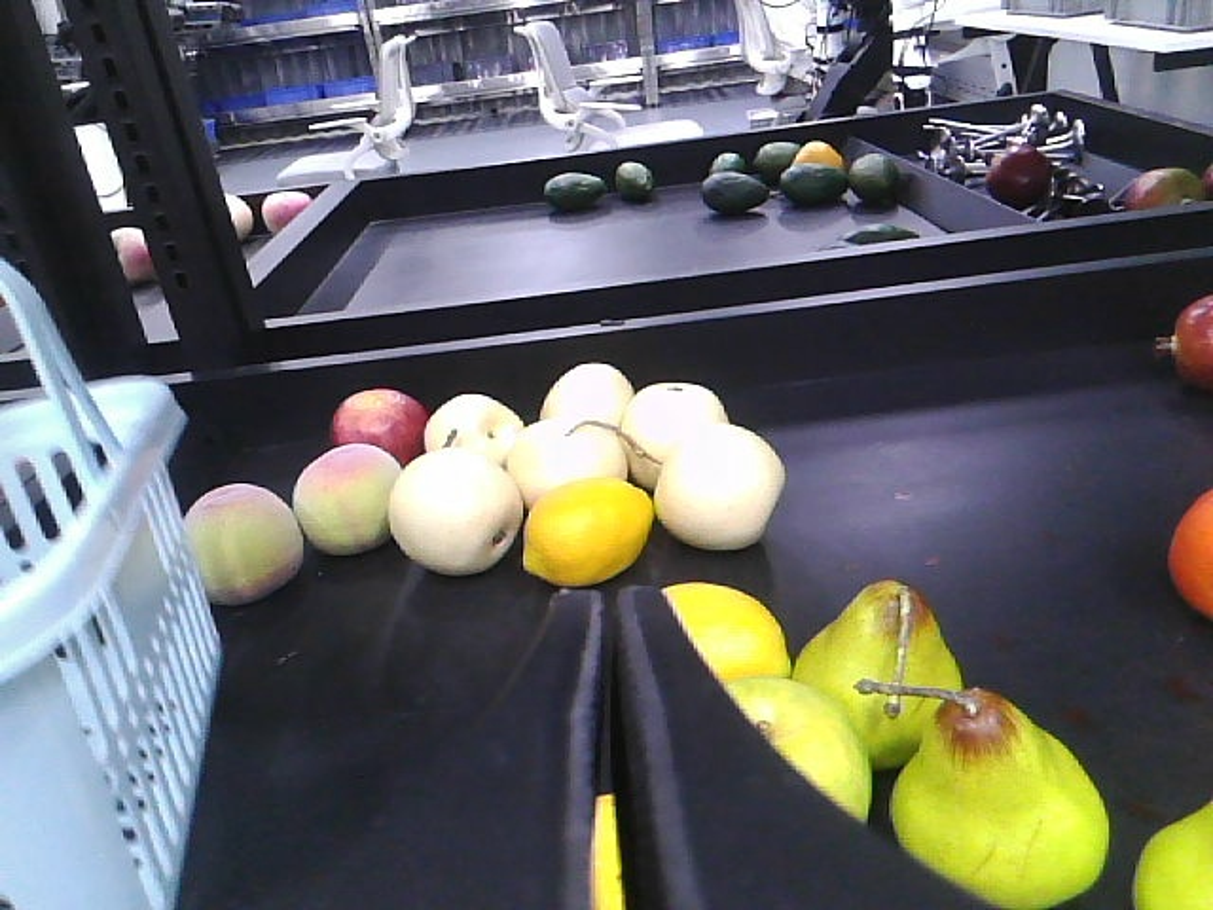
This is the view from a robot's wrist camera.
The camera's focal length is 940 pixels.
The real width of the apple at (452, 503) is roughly 3.4 inches.
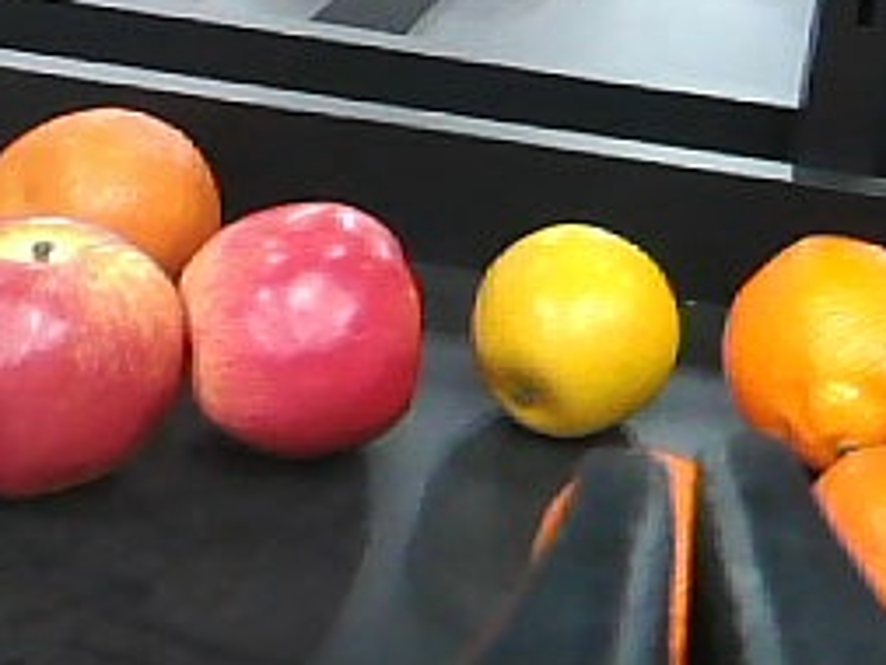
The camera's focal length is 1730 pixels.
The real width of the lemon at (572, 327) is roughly 3.1 inches.
